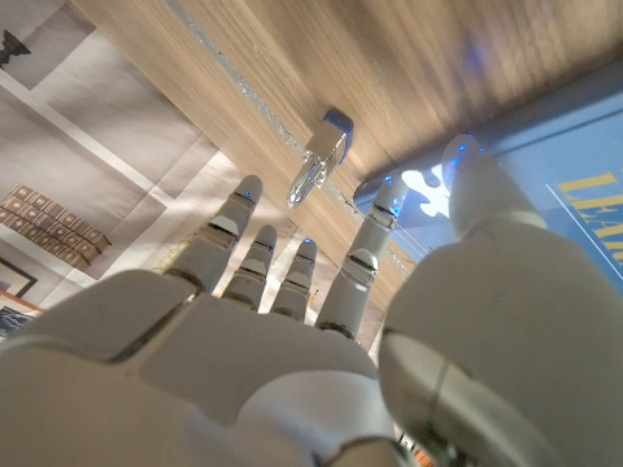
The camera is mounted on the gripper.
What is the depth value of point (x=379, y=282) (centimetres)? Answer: 56.4 centimetres
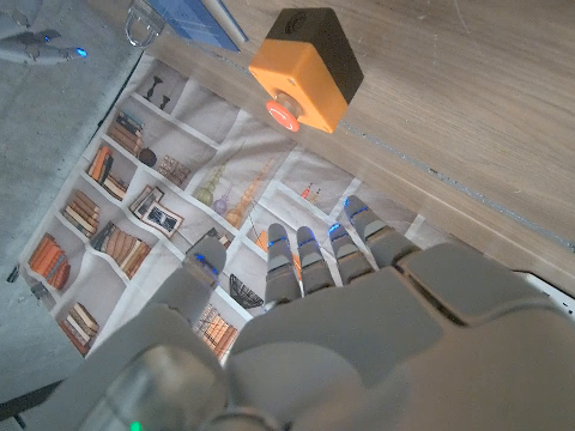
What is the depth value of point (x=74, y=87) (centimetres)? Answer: 93.9 centimetres
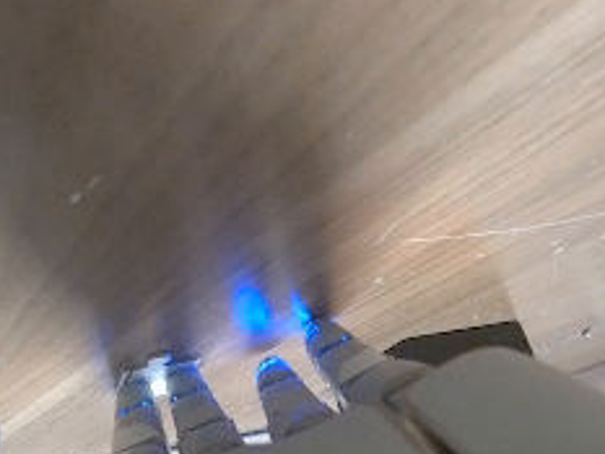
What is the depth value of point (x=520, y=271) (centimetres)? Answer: 22.6 centimetres
